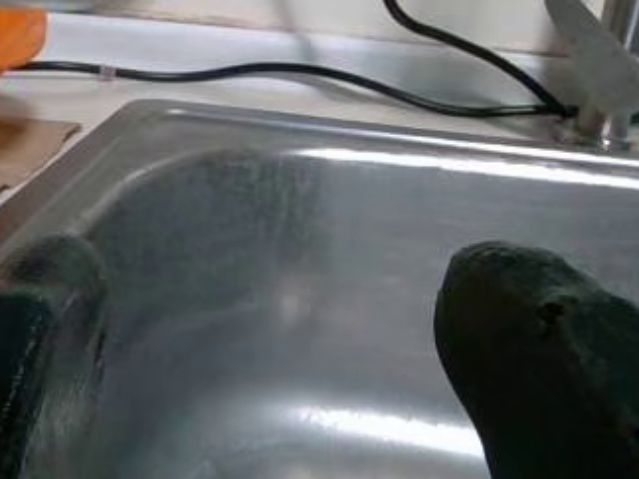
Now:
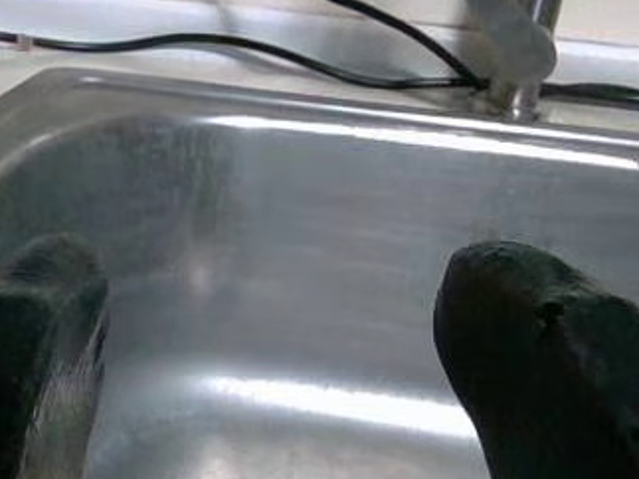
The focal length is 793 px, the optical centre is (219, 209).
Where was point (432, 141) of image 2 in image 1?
[519, 172]
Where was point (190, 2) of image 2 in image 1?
[269, 31]
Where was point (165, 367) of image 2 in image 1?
[249, 396]
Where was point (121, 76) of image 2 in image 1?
[204, 107]
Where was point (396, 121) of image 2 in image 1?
[481, 152]
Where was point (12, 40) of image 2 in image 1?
[96, 71]
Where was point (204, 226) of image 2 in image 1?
[289, 257]
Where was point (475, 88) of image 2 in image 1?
[562, 115]
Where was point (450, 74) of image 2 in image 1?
[534, 101]
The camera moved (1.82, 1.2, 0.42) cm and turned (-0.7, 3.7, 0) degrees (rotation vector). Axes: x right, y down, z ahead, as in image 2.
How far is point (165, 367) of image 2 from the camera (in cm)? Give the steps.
Match in image 1: (249, 396)
Lens distortion: small
With the camera's turn undone = (249, 396) rotated by (0.7, -3.7, 0) degrees = (198, 386)
Shift in x = 198 - 165 = 33 px
Pixels from centre = 198 - 219 = -21 px
Depth = (focal length * move right - pixels from centre * move ahead) / shift = (793 * 1.82 - (-21) * 0.42) / 33 = (1443.26 - (-8.82)) / 33 = 1452.08 / 33 = 44.0 cm
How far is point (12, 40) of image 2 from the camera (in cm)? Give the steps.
Match in image 1: (96, 71)
Lens distortion: small
With the camera's turn undone = (96, 71) rotated by (0.7, -3.7, 0) degrees = (43, 59)
Shift in x = 43 - 12 = 31 px
Pixels from centre = 43 - 219 = -176 px
Depth = (focal length * move right - pixels from centre * move ahead) / shift = (793 * 1.82 - (-176) * 0.42) / 31 = (1443.26 - (-73.92)) / 31 = 1517.18 / 31 = 48.9 cm
